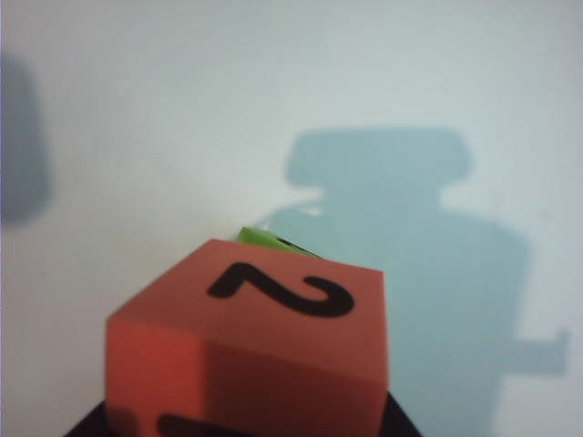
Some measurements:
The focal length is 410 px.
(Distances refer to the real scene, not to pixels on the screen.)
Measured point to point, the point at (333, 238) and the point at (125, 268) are 0.108 m apart.
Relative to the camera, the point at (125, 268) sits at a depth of 0.215 m.
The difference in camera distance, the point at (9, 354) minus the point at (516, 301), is 0.029 m.
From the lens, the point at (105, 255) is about 0.216 m away.
